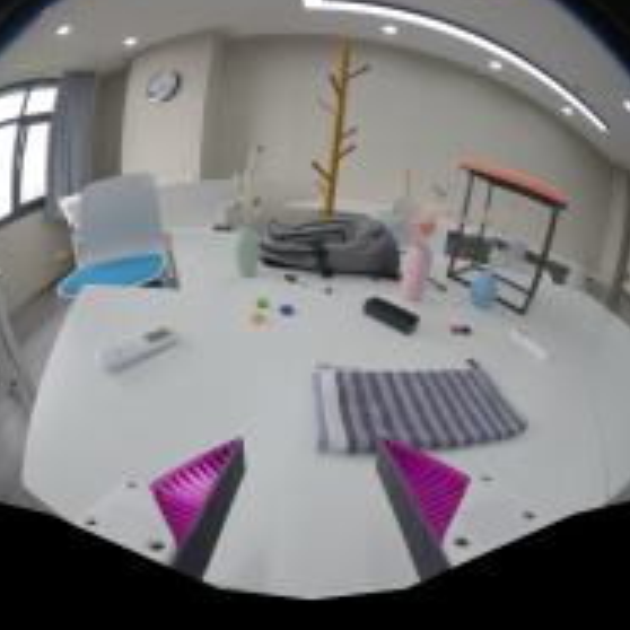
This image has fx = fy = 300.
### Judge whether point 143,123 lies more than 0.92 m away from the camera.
Yep.

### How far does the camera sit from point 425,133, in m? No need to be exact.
2.3

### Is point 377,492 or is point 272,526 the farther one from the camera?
point 377,492

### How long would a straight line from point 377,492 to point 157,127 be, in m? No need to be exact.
3.1

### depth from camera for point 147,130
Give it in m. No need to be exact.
2.1

